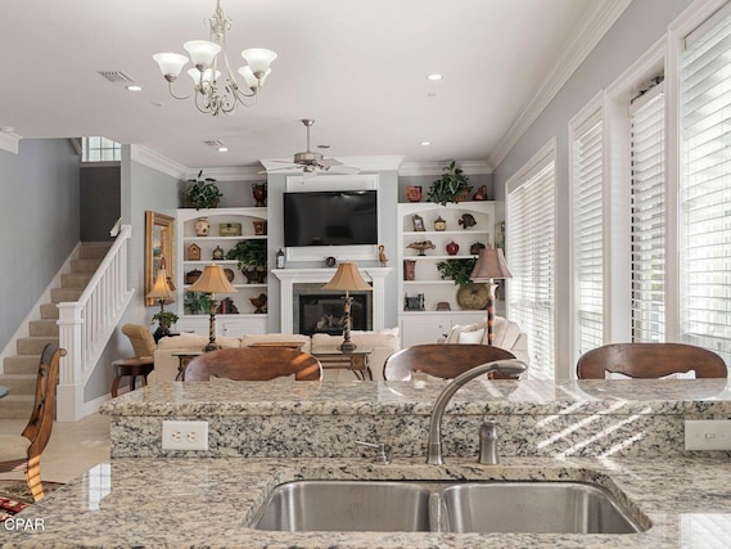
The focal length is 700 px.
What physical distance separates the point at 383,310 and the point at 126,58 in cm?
486

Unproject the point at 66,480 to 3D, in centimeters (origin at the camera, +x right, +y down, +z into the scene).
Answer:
(-191, 131, 444)

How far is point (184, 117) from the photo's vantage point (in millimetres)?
6542

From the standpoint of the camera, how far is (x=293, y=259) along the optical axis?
29.5ft

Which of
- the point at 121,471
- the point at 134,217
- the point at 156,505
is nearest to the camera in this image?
the point at 156,505

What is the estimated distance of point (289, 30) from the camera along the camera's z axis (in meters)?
4.28

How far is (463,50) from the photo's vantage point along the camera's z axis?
4.68 metres

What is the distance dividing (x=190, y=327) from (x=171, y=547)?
8369 millimetres

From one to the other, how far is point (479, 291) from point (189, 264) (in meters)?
3.92

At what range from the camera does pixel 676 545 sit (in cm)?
102

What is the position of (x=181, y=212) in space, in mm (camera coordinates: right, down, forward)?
(-2463, -827, 9353)

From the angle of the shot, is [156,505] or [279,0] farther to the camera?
[279,0]

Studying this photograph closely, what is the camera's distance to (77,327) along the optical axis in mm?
6555

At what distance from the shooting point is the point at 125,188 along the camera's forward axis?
7719mm

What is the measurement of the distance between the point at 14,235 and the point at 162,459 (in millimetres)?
6733

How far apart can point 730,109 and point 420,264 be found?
6.86 metres

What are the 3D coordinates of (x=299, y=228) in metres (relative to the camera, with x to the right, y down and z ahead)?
(-0.83, -0.59, 8.86)

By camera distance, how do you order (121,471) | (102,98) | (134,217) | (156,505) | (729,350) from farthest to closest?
(134,217) → (102,98) → (729,350) → (121,471) → (156,505)

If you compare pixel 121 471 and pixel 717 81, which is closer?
pixel 121 471

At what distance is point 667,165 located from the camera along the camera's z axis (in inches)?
126

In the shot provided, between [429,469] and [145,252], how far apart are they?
7279 millimetres

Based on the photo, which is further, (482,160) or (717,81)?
(482,160)

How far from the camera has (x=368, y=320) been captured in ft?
29.1
